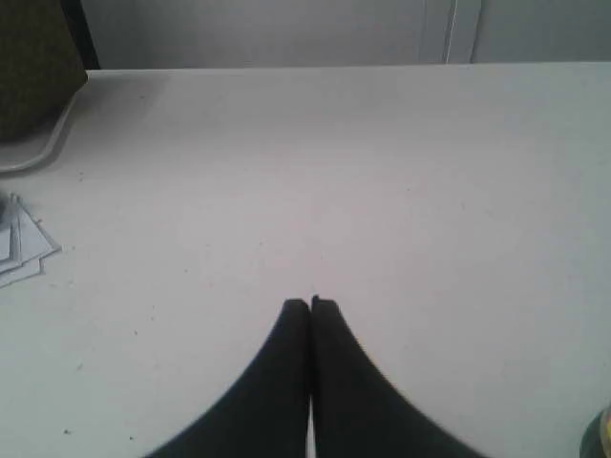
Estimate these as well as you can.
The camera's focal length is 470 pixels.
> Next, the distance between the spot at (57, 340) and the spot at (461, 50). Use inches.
40.9 in.
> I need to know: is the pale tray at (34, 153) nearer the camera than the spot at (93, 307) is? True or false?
False.
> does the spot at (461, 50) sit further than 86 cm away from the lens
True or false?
True.
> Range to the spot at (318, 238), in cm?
38.9 cm.
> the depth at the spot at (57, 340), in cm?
31.1 cm.
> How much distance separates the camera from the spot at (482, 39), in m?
1.070 m.
